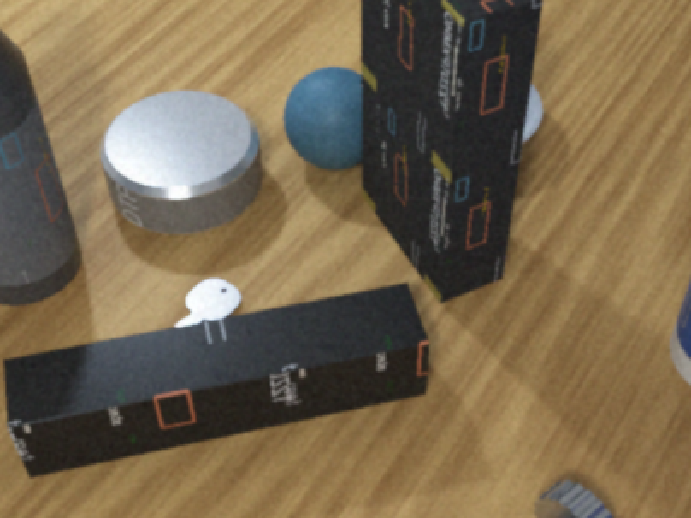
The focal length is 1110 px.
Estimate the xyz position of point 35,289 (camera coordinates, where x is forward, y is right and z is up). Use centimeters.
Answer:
(56.5, -15.6, -1.6)

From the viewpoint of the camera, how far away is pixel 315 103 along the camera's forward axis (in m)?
0.595

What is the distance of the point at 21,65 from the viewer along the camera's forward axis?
496 mm

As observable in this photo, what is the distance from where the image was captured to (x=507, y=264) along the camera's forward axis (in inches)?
23.04

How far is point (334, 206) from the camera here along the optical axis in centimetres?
61.6

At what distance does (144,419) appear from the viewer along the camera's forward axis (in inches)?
19.28

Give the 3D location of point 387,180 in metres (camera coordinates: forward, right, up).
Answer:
(0.575, 0.022, 0.041)

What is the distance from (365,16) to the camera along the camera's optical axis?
527 mm

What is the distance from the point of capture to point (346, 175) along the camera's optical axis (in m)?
0.632

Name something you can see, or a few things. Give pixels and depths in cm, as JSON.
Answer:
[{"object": "ball", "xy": [325, 118], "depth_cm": 59.3}]

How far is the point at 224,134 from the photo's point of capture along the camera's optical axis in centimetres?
60.4
